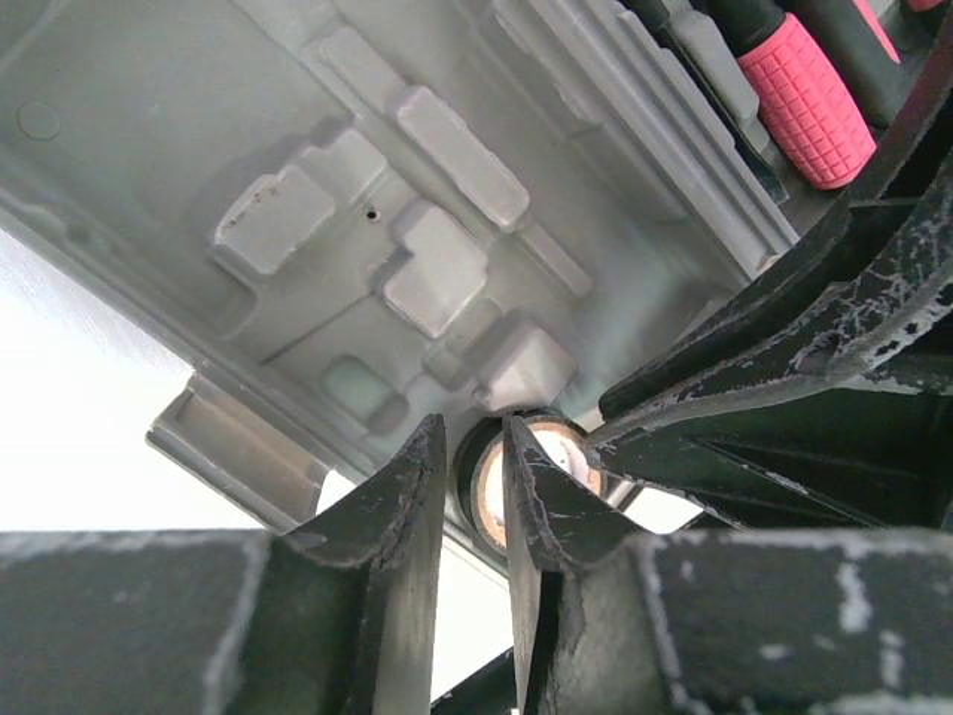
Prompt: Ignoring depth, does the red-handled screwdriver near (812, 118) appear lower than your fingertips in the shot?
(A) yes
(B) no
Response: B

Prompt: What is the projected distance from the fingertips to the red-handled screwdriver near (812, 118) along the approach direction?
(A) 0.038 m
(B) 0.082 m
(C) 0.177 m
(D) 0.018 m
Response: B

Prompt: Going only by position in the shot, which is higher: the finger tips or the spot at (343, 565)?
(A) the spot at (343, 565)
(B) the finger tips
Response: B

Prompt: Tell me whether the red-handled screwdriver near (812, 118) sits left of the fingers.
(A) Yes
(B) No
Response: B

